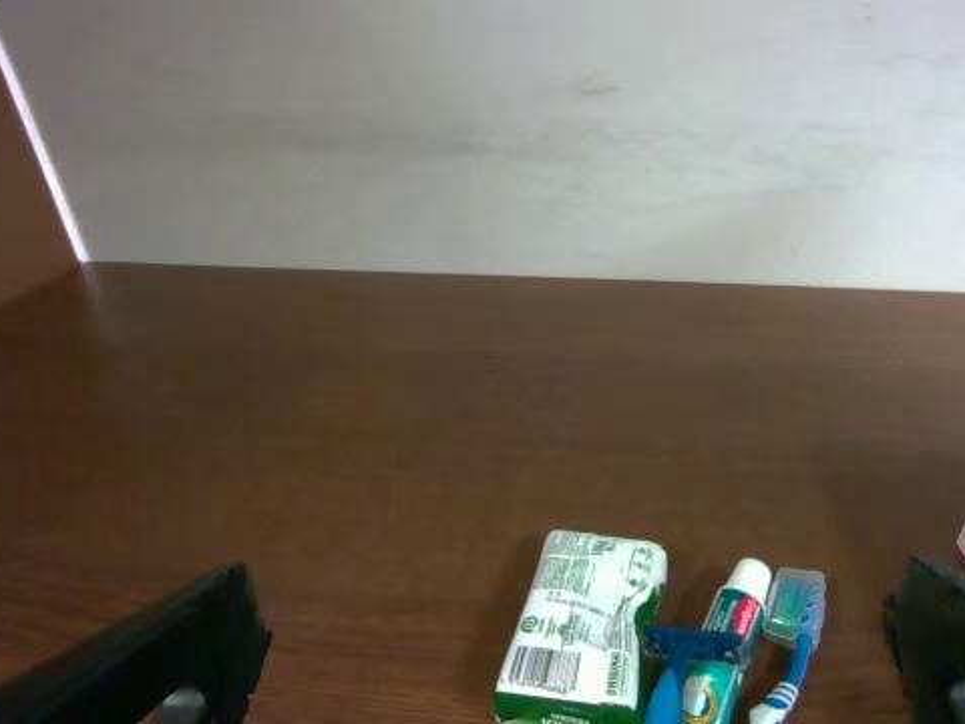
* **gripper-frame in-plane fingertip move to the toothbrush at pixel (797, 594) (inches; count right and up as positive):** (4, -6)
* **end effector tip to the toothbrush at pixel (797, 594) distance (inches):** 9
